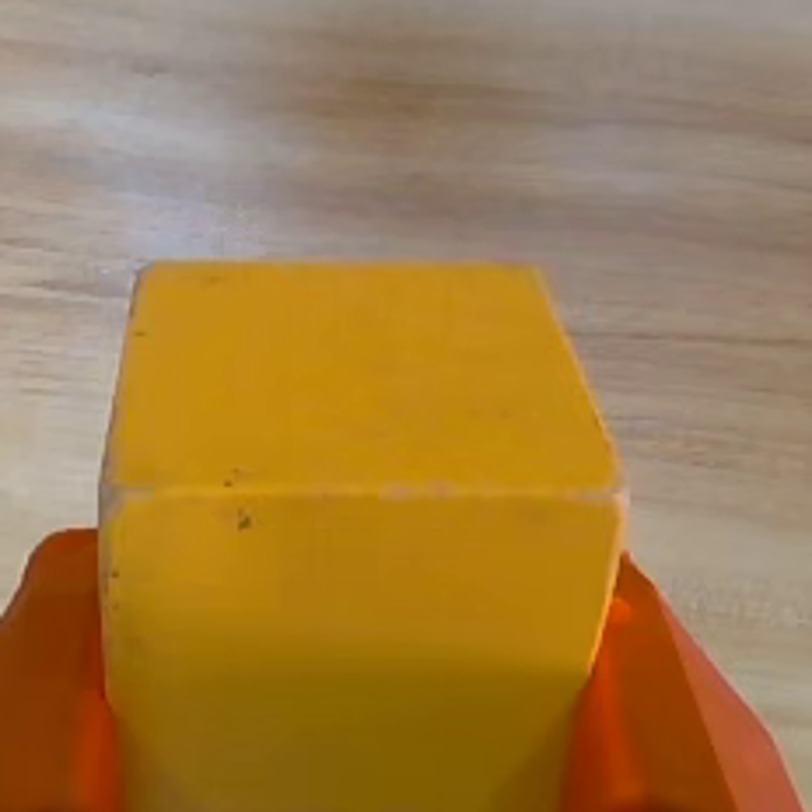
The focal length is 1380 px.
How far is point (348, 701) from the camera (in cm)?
11.3
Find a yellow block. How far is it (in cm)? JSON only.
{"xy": [362, 484], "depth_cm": 10.2}
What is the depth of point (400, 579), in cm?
10.6
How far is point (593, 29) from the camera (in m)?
0.233
